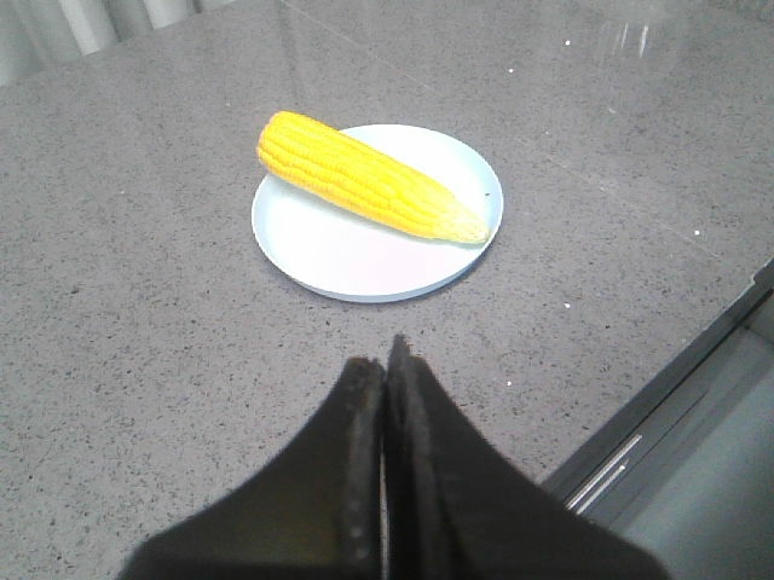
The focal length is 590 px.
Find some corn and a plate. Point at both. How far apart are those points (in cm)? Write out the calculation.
Corn: pixel (305, 151), depth ≈ 42.2 cm
Plate: pixel (345, 256), depth ≈ 41.8 cm
Gap in the image plane ≈ 8.0 cm
Depth gap = 42.2 − 41.8 = 0.4 cm
Total distance = √(gap in the image plane² + depth gap²) = √(8.0² + 0.4²) = 8.0 cm
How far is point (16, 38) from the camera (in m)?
0.62
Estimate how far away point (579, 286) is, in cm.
39.4
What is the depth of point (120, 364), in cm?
37.6
